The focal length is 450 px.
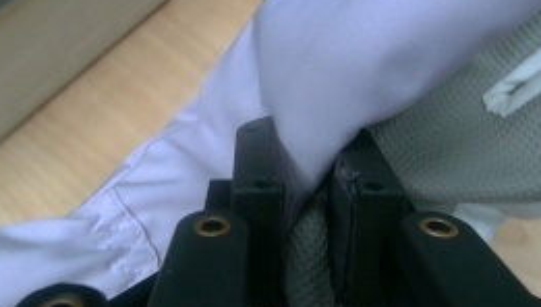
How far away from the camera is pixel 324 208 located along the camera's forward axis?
9.2 cm

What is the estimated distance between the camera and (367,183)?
0.256 ft

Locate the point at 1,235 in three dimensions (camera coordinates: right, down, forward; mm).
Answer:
(-130, 39, 213)

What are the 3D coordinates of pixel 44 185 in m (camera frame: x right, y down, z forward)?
(-0.120, 0.017, 0.234)

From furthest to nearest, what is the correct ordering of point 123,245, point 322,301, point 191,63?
point 191,63 > point 123,245 > point 322,301

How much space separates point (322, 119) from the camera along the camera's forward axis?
86 mm

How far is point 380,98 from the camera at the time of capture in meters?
0.081

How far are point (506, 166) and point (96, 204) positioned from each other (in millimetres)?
188

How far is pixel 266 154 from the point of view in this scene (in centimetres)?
8.7

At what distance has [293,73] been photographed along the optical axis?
0.299 ft

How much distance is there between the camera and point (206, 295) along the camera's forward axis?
0.187 feet

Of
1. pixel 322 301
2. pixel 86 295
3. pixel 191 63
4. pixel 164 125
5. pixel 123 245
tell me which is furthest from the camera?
pixel 191 63

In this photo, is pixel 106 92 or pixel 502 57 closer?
pixel 502 57

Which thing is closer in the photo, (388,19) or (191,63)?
(388,19)

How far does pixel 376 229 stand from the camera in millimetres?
77

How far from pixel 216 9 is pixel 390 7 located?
230 mm

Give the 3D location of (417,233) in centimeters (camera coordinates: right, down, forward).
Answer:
(2.3, 1.2, 7.1)

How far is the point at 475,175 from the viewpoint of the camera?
0.095 meters

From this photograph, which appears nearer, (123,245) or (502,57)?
(502,57)

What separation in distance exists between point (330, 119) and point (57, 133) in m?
0.210

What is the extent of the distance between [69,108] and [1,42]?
0.192ft

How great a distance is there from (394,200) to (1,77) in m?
0.215

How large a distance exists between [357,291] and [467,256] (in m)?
0.022
